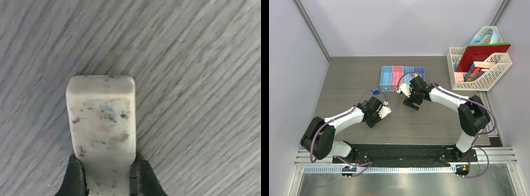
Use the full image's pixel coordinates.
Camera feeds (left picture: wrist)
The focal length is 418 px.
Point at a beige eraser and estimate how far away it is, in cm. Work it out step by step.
Pixel: (102, 121)
Endpoints: (73, 147), (136, 147)
Apparent size = 136 - 73 = 63 px
Actual size ≈ 2.0 cm
Depth = focal length × actual size / apparent size = 418 × 2.0 / 63 = 13.3 cm
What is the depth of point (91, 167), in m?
0.140
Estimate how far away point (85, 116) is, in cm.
12.7
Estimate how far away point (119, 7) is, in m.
0.117
